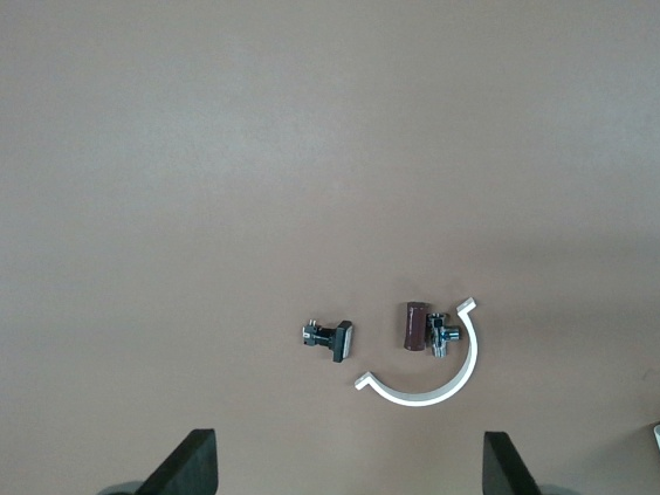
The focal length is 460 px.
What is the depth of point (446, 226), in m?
0.587
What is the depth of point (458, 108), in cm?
55.4
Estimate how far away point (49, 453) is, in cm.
67.8
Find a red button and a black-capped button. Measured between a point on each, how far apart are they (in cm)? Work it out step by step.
Red button: pixel (412, 327), depth: about 59.2 cm
Black-capped button: pixel (334, 339), depth: about 60.2 cm
Difference across the image: about 10.5 cm
Depth difference = 60.2 - 59.2 = 1.0 cm
Straight-line distance = sqrt(difference across the image^2 + depth difference^2) = sqrt(10.5^2 + 1.0^2) = 10.5 cm
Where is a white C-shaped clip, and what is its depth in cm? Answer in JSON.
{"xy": [452, 385], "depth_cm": 61.8}
